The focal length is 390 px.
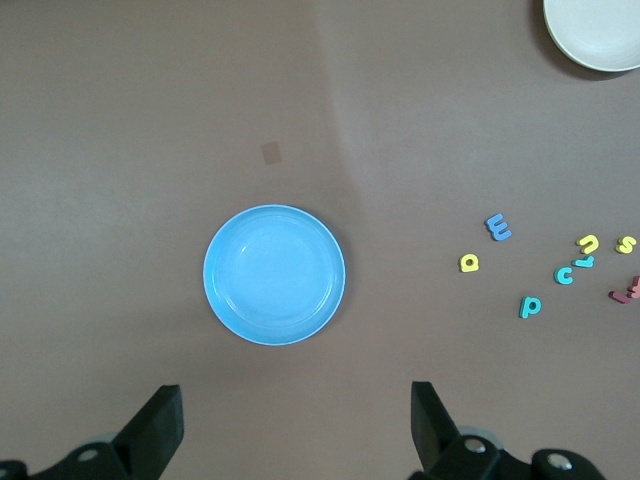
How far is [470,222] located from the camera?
55.6 centimetres

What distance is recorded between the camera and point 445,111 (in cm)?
54.5

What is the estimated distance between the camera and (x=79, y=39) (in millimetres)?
541

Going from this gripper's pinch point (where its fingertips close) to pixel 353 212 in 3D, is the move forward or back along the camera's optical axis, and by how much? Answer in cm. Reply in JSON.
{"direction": "forward", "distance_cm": 39.2}

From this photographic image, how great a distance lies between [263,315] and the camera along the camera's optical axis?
562 millimetres

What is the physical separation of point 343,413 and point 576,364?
35.4cm

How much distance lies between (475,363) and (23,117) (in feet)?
2.447

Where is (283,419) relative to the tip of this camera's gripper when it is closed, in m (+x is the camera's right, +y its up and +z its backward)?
(-0.049, -0.201, -0.416)

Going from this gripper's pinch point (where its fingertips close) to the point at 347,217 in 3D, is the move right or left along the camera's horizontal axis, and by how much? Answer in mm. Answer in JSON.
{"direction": "right", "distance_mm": 45}

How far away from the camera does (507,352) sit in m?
0.570

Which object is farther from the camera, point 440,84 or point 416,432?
point 440,84

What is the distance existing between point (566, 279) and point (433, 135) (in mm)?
283

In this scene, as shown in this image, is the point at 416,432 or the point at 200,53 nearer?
the point at 416,432

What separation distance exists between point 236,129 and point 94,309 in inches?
13.30

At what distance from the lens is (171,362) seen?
57.4 centimetres

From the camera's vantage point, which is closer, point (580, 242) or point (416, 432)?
point (416, 432)

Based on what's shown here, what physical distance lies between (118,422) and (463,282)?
1.828ft

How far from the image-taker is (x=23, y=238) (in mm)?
562

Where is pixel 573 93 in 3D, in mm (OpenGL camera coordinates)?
(354, 213, -542)

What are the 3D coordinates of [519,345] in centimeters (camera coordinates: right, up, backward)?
(29.0, -14.9, -56.9)

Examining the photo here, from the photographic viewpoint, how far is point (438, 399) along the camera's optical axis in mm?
130

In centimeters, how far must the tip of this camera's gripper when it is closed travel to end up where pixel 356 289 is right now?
40.4

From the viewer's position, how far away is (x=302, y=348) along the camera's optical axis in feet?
1.874

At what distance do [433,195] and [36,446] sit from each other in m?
0.704

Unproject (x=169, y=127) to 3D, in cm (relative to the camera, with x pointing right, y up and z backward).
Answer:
(-21.9, 16.6, -54.9)
